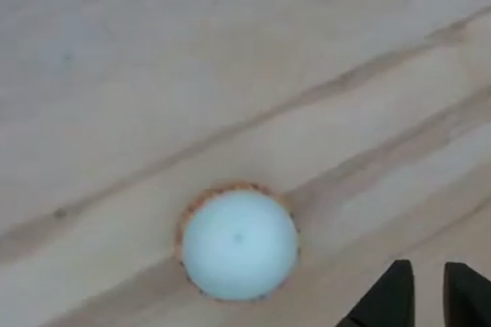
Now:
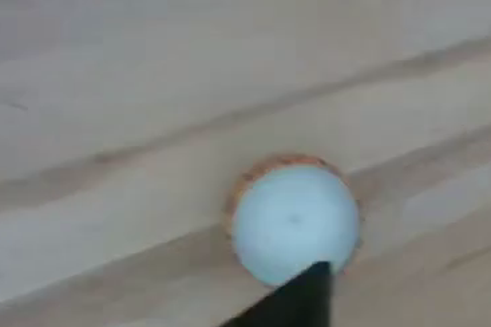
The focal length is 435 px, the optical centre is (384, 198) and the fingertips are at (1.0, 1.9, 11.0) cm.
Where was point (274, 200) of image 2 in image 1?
[215, 226]
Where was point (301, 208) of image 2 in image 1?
[239, 229]
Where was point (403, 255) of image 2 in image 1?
[346, 256]
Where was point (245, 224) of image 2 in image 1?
[193, 251]
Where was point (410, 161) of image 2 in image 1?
[341, 171]
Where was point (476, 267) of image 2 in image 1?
[418, 257]
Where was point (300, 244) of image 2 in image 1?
[243, 261]
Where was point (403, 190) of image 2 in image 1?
[338, 198]
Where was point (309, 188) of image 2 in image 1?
[244, 211]
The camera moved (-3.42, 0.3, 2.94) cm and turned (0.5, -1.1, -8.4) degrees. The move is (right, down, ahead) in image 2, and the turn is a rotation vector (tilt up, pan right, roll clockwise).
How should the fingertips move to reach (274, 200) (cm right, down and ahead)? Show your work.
Same point in image 1: (215, 226)
Lens distortion: small
With the camera's turn undone = (215, 226) rotated by (-0.5, 1.1, 8.4) degrees = (222, 205)
Disparity in x = 222 − 274 = -52 px
Pixels from centre = 222 − 384 = -162 px
Depth = (focal length × move right − pixels from centre × move ahead) / disparity = (435 × (-3.42) − (-162) × 2.94) / (-52) = (-1487.7 − (-476.28)) / (-52) = -1011.42 / (-52) = 19.5 cm
Right of the camera = (x − centre x) × depth / focal length = (274 − 384) × 19.5 / 435 = -4.9 cm
Down from the camera = (y − centre y) × depth / focal length = (200 − 198) × 19.5 / 435 = 0.1 cm
Offset = (right, down, depth) − fingertips = (-4.9, 0.1, 19.5) − (1.0, 1.9, 11.0) = (-5.9, -1.8, 8.5) cm
Between the fingers? no
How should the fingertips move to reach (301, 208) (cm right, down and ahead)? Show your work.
Same point in image 1: (239, 229)
Lens distortion: small
With the camera's turn undone = (239, 229) rotated by (-0.5, 1.1, 8.4) degrees = (245, 212)
Disparity in x = 245 − 301 = -56 px
Pixels from centre = 245 − 384 = -139 px
Depth = (focal length × move right − pixels from centre × move ahead) / disparity = (435 × (-3.42) − (-139) × 2.94) / (-56) = (-1487.7 − (-408.66)) / (-56) = -1079.04 / (-56) = 19.3 cm
Right of the camera = (x − centre x) × depth / focal length = (301 − 384) × 19.3 / 435 = -3.7 cm
Down from the camera = (y − centre y) × depth / focal length = (208 − 198) × 19.3 / 435 = 0.4 cm
Offset = (right, down, depth) − fingertips = (-3.7, 0.4, 19.3) − (1.0, 1.9, 11.0) = (-4.7, -1.5, 8.3) cm
Between the fingers? no
